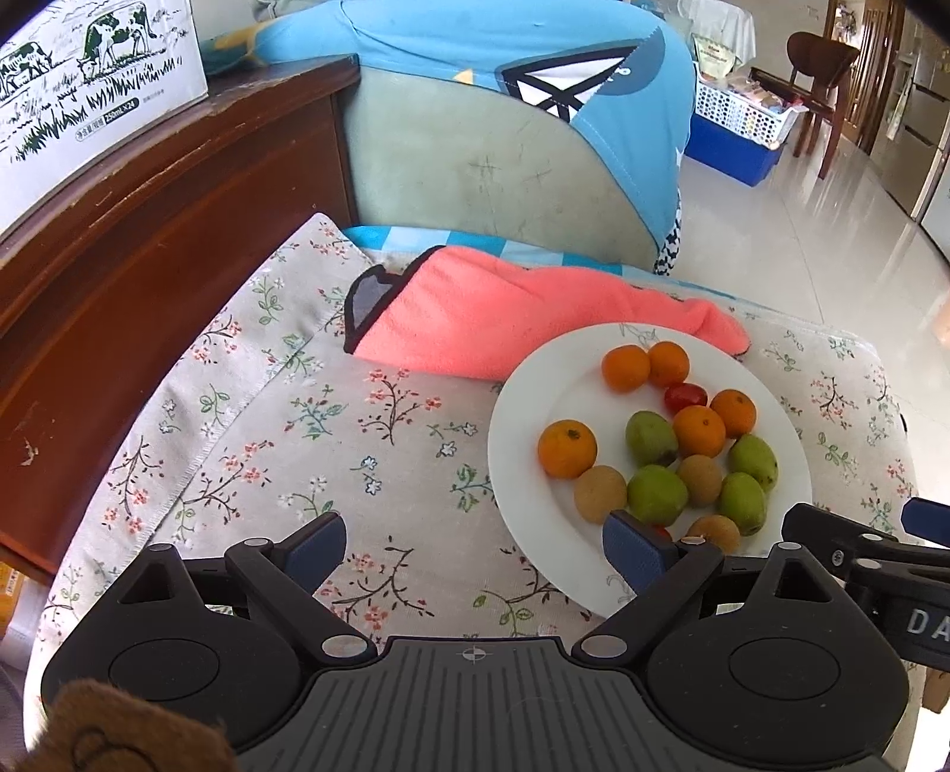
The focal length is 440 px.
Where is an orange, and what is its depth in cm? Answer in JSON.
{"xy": [565, 446], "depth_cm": 22.2}
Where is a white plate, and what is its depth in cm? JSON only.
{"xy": [559, 382], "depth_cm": 27.2}
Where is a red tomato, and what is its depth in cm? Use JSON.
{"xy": [684, 395], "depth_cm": 25.2}
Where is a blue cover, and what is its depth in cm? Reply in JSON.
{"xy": [601, 65], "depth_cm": 25.2}
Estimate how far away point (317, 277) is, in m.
0.346
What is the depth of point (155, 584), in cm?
7.1
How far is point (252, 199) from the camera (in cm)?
28.9
